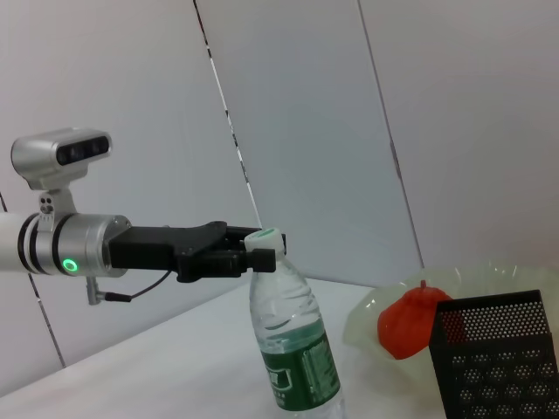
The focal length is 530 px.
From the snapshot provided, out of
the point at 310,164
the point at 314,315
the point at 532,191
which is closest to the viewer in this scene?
the point at 314,315

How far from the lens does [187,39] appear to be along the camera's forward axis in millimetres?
951

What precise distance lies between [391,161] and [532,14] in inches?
9.60

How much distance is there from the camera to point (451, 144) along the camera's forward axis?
1.940ft

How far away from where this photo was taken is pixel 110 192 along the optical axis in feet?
2.90

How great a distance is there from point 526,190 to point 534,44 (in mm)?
143

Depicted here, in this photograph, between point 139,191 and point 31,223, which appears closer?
point 31,223

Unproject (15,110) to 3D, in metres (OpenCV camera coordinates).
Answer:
(-0.408, -0.152, 0.808)

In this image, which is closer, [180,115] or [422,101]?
[422,101]

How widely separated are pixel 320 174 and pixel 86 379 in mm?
451

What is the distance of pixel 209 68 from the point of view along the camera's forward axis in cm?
97.1

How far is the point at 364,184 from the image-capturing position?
0.73 m

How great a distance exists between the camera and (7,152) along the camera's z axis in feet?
2.64

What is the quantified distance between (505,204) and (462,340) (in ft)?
0.72

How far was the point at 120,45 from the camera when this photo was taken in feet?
2.92

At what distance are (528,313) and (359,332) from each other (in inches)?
8.20

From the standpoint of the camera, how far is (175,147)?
0.94 m

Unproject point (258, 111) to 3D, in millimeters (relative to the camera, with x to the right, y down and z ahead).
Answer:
(-46, -169, 899)

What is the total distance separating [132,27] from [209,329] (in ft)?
1.71

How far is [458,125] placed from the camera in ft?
1.88

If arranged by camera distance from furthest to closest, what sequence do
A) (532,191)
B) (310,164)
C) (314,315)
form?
(310,164)
(532,191)
(314,315)

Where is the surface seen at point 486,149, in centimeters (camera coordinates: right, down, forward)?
(21.1, -6.4, 55.7)
